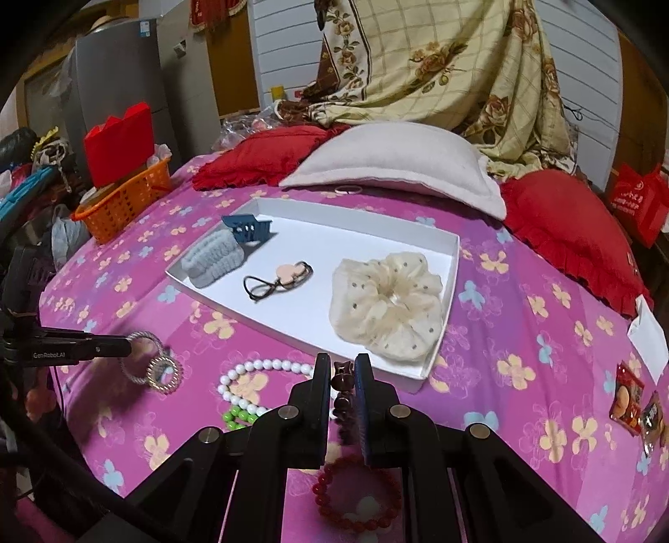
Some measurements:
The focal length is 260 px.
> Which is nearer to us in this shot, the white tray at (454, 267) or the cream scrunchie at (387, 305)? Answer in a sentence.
Checking the white tray at (454, 267) against the cream scrunchie at (387, 305), the one with less depth is the cream scrunchie.
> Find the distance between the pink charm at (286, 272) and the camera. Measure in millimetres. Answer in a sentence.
In this image, the depth of the pink charm at (286, 272) is roughly 303 millimetres.
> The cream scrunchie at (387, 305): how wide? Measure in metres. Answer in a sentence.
A gripper closing on the cream scrunchie at (387, 305) needs an opening of about 0.10 metres.
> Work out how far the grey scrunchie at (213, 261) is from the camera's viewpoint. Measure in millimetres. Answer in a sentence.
Seen from the camera, the grey scrunchie at (213, 261) lies at a depth of 299 millimetres.
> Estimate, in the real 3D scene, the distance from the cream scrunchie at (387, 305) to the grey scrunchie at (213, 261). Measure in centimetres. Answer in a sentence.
The 3D distance between the cream scrunchie at (387, 305) and the grey scrunchie at (213, 261) comes to 22 centimetres.
